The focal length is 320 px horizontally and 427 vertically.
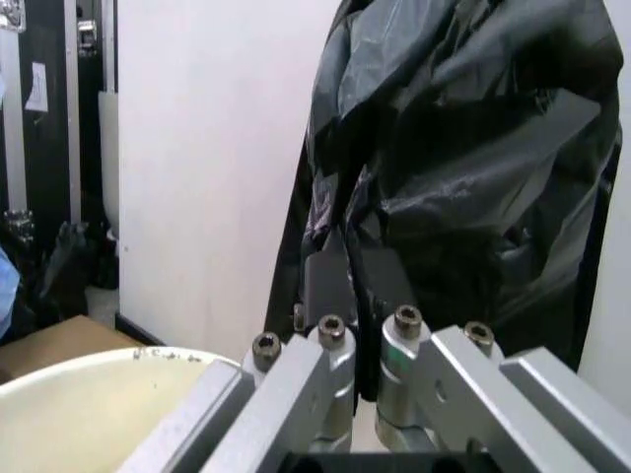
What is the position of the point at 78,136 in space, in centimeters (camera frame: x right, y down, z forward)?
(-74.4, -24.0, 101.7)

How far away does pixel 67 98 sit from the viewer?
1.009 m

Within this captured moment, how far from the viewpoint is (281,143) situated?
523mm

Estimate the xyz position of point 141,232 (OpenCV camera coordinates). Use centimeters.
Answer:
(-36.3, -0.8, 68.2)

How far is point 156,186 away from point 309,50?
15.13 inches

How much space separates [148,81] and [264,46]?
11.66 inches

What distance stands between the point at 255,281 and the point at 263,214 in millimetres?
89

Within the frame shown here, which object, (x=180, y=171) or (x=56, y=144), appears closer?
(x=180, y=171)

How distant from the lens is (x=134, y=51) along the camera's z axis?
26.85 inches

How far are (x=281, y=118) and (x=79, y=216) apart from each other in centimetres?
88.3

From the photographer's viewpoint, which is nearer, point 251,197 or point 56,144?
point 251,197

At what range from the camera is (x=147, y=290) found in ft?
2.226

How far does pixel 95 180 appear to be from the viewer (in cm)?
106.4

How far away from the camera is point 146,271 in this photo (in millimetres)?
678

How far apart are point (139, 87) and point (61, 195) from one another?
22.34 inches

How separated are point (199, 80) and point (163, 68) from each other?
0.342 ft

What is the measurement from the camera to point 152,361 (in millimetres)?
220

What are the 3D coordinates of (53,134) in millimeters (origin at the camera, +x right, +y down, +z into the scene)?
(-805, -240, 996)

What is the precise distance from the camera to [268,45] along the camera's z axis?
0.517m

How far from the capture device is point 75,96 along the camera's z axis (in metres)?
1.018
